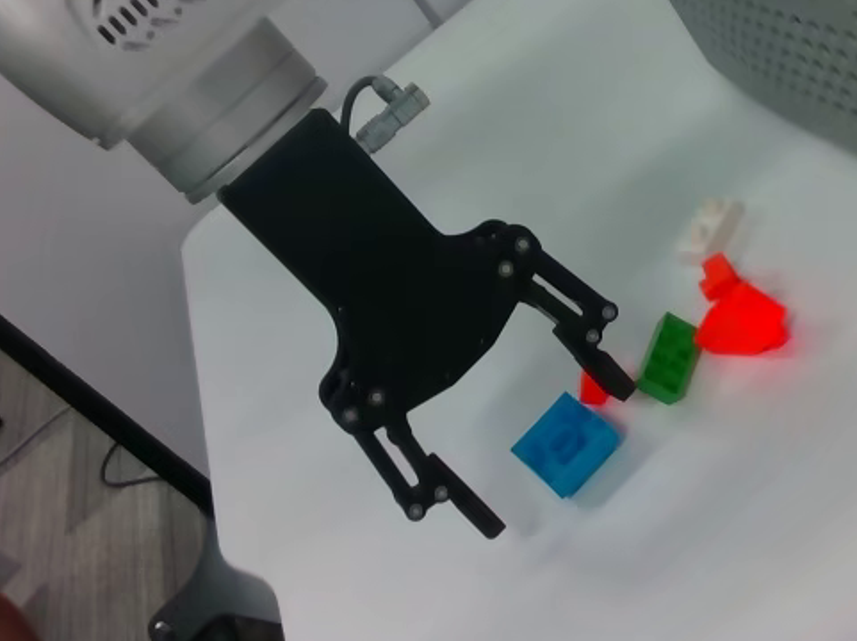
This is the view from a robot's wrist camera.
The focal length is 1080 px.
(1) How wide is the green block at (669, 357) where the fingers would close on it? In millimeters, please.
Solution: about 18 mm
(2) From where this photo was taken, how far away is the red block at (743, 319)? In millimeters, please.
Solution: about 390 mm
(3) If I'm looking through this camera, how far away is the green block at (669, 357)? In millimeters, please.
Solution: about 402 mm
